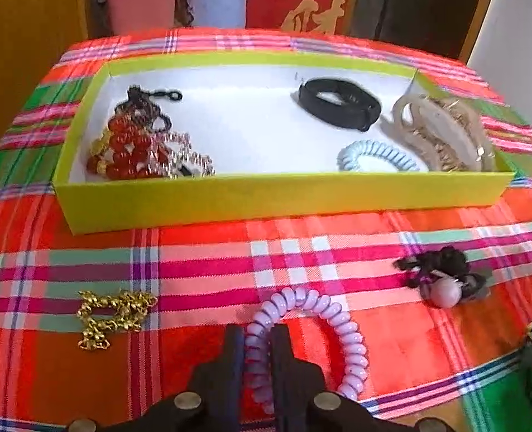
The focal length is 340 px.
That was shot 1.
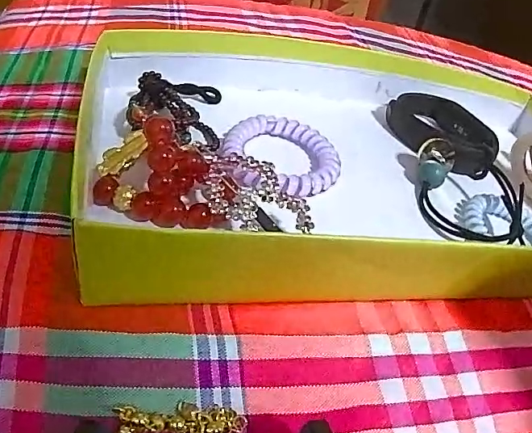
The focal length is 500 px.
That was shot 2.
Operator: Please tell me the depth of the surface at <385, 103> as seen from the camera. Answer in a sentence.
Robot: The distance between the lens and the surface at <385, 103> is 289 millimetres.
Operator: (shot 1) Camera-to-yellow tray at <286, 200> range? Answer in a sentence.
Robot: Seen from the camera, the yellow tray at <286, 200> lies at a depth of 171 millimetres.
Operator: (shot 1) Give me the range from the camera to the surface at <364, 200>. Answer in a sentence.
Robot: The surface at <364, 200> appears at a camera distance of 183 millimetres.
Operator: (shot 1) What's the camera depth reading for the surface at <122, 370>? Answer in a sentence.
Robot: Looking through the camera, the surface at <122, 370> is about 118 millimetres away.
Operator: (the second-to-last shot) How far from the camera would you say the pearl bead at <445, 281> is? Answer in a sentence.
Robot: As far as I can tell, the pearl bead at <445, 281> is 150 millimetres from the camera.
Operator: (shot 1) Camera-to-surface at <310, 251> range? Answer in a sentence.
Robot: The surface at <310, 251> lies at roughly 169 millimetres from the camera.
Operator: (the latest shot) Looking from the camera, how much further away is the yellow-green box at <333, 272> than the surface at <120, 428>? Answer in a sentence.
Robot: Relative to the camera, the yellow-green box at <333, 272> is deeper than the surface at <120, 428> by 37 millimetres.
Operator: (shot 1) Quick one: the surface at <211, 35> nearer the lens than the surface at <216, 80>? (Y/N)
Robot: N.
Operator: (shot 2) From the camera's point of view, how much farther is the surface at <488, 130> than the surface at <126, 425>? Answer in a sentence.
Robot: The difference in camera distance, the surface at <488, 130> minus the surface at <126, 425>, is 144 millimetres.
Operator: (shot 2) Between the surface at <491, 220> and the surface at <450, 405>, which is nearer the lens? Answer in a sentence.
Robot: Comparing how far the surface at <450, 405> and the surface at <491, 220> are from the camera, the nearer is the surface at <450, 405>.
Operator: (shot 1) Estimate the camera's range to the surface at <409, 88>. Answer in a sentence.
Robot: The surface at <409, 88> lies at roughly 299 millimetres from the camera.
